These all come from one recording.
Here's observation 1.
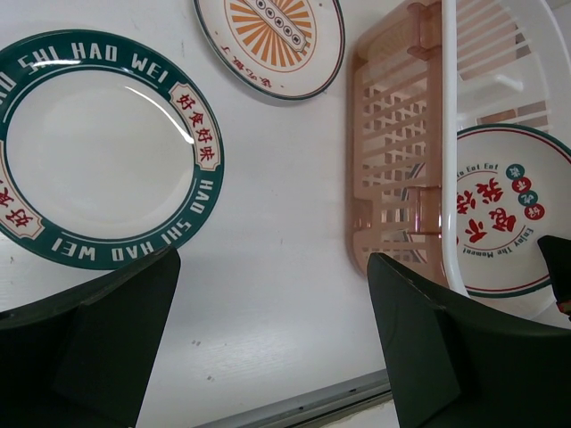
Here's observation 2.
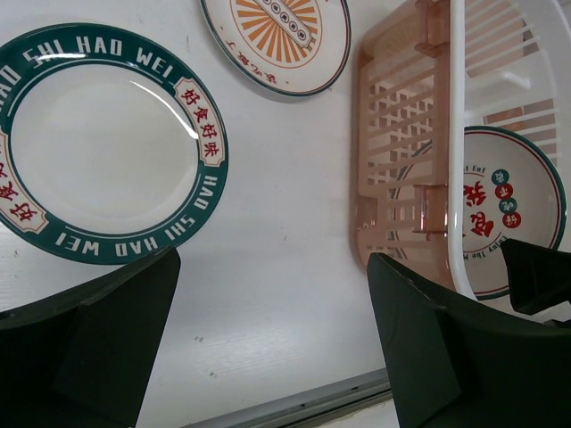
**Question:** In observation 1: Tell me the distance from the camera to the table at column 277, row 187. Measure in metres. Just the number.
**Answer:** 0.403

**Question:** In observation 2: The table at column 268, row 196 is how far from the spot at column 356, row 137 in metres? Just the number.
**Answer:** 0.153

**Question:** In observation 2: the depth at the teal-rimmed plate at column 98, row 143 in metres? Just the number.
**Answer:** 0.296

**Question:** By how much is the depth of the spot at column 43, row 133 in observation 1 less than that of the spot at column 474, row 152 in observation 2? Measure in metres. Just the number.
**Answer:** 0.125

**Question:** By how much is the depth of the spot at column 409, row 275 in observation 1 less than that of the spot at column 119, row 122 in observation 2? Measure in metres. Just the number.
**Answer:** 0.193

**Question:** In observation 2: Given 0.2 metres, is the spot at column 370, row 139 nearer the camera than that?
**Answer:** nope

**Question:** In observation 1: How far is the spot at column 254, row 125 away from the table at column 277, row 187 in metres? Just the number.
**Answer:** 0.074

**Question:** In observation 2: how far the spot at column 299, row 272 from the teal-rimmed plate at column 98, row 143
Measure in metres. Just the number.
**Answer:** 0.246

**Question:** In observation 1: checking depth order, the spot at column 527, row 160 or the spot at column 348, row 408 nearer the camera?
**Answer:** spot at column 527, row 160

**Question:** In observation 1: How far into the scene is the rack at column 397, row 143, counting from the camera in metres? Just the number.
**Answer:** 0.376

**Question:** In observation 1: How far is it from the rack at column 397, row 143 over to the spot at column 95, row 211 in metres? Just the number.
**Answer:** 0.303

